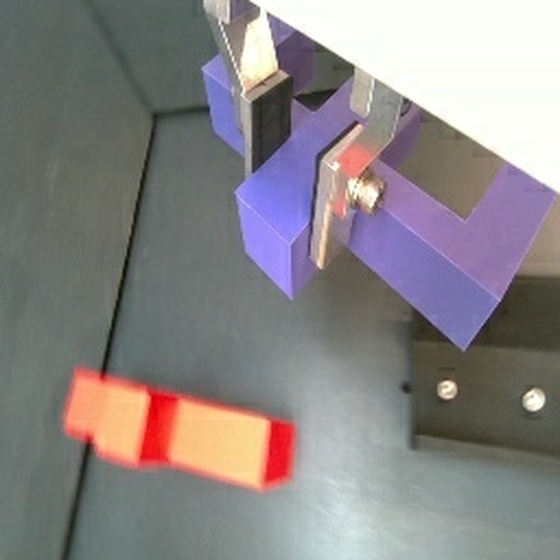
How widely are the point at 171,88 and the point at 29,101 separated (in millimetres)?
134

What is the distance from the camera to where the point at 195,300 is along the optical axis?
1.051 feet

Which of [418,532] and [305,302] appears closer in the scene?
[418,532]

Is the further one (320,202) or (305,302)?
(305,302)

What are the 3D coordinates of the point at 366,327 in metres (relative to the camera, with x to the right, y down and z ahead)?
(0.073, 0.026, 0.269)

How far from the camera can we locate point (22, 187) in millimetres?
309

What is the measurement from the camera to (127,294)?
345 mm

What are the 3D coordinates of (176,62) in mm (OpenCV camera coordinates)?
(-103, -175, 361)

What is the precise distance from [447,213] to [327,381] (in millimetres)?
156

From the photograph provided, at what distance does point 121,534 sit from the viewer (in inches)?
11.25

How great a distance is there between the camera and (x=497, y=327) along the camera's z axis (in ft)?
0.76

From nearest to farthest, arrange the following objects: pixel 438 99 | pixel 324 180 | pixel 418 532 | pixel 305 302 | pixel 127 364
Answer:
pixel 438 99 → pixel 324 180 → pixel 418 532 → pixel 305 302 → pixel 127 364

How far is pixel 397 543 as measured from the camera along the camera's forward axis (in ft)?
0.75

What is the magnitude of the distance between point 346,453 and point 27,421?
0.26 m

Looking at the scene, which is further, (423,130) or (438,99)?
(423,130)

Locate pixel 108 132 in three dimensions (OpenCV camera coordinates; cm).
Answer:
(-17.3, -11.8, 35.7)

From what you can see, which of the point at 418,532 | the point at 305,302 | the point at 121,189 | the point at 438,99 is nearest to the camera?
the point at 438,99

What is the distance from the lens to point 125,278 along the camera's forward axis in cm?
35.1

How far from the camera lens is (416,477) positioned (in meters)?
0.23

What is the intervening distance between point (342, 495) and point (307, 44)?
9.07 inches

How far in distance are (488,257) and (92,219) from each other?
335 millimetres

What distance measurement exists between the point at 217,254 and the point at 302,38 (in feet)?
0.55

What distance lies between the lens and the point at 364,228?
0.15 meters
